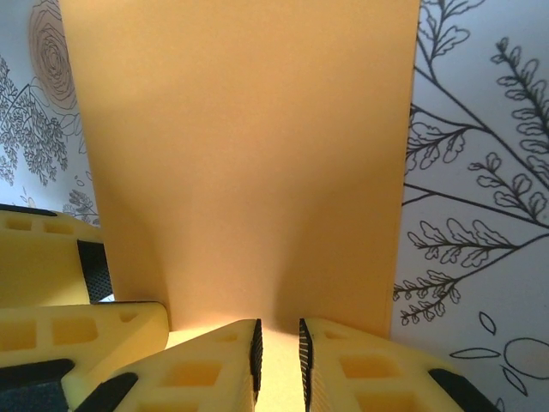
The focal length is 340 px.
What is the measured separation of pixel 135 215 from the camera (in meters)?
0.103

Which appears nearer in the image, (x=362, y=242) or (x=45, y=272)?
(x=362, y=242)

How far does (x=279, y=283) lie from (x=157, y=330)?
43 mm

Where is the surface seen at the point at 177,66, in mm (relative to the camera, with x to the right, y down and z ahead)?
(-25, -35, 84)

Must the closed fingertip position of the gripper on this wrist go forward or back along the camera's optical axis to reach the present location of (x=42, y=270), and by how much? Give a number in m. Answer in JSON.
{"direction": "forward", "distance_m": 0.024}

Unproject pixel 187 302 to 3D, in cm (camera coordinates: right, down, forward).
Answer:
(-2.9, 3.1, 10.6)

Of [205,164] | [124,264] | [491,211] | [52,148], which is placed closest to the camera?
[491,211]

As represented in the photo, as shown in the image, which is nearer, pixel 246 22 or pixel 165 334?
pixel 246 22

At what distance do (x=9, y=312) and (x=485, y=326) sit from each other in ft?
0.350

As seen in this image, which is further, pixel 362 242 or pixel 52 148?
pixel 52 148

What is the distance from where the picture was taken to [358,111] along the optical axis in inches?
2.68

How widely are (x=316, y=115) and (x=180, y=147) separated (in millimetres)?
39

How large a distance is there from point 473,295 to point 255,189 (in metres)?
0.053

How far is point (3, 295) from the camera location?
113 mm

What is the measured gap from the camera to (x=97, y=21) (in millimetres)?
89

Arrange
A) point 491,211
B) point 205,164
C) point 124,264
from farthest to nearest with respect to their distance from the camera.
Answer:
1. point 124,264
2. point 205,164
3. point 491,211

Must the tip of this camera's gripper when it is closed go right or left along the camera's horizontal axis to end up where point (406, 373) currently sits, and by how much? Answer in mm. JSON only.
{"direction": "right", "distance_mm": 23}

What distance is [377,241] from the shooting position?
75 millimetres

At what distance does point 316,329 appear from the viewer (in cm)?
8.0

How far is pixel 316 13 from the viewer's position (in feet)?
0.216

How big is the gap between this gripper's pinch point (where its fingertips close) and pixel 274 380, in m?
0.022

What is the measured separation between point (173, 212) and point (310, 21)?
62mm

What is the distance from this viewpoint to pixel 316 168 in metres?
0.076

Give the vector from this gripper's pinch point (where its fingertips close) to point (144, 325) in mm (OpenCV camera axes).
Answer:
(-39, -2, 1)

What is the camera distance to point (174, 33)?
81 millimetres

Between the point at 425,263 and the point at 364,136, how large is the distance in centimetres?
3.0

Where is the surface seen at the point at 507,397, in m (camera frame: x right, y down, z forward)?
(0.048, 0.040, 0.069)
